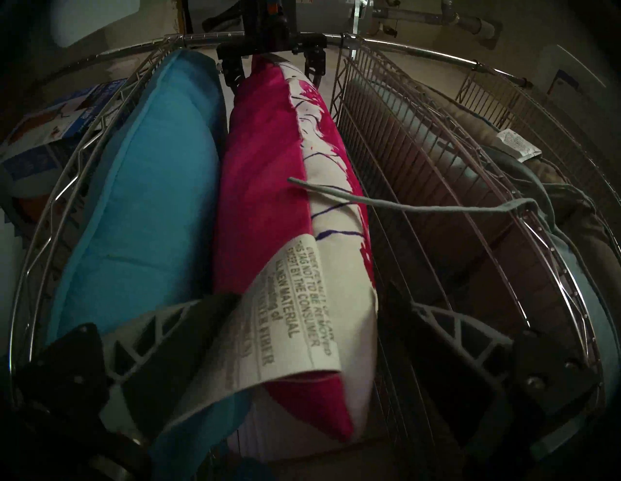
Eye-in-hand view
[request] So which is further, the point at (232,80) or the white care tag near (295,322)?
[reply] Of the point at (232,80) and the white care tag near (295,322), the one with the larger depth is the point at (232,80).
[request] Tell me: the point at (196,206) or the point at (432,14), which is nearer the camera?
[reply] In this photo, of the point at (196,206) and the point at (432,14), the one closer to the camera is the point at (196,206).
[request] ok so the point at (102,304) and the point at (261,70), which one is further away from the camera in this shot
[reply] Between the point at (102,304) and the point at (261,70), the greater distance from the camera belongs to the point at (261,70).
